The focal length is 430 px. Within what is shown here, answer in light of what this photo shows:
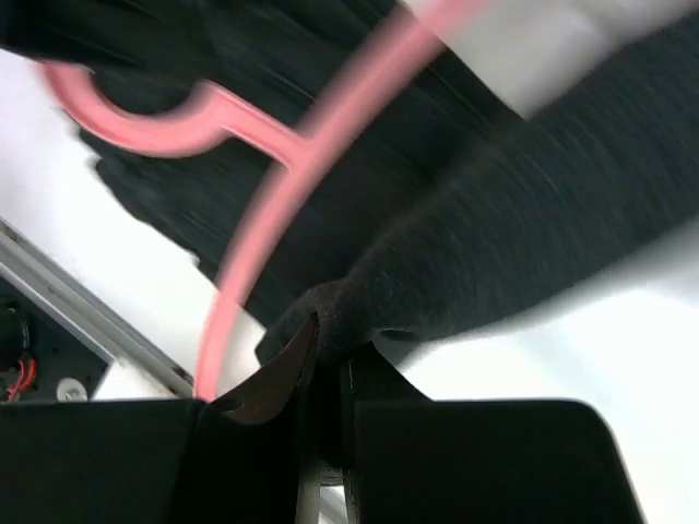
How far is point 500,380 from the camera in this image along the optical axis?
11.53 inches

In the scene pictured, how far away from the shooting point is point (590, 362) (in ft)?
0.92

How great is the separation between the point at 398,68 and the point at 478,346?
0.626 ft

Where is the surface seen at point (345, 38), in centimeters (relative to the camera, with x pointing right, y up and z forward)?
(-0.4, 14.8, 28.0)

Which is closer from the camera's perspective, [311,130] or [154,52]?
[154,52]

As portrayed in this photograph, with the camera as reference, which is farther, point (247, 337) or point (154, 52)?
point (247, 337)

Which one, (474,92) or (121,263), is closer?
(474,92)

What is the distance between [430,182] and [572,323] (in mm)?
132

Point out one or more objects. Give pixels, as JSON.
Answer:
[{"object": "trousers", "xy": [513, 218]}, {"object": "hanger", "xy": [279, 180]}]

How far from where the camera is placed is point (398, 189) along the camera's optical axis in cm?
27.4

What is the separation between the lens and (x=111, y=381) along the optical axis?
0.36 meters

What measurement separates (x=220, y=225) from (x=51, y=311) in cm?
19.6

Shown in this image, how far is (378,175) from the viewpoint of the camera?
27.5 cm

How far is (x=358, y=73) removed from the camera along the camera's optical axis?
0.27 m

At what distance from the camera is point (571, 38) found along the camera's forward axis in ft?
0.89

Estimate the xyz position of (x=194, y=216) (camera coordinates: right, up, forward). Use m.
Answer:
(-0.108, 0.033, 0.296)

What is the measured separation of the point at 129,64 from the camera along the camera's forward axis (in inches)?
6.16

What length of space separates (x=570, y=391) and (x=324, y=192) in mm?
208
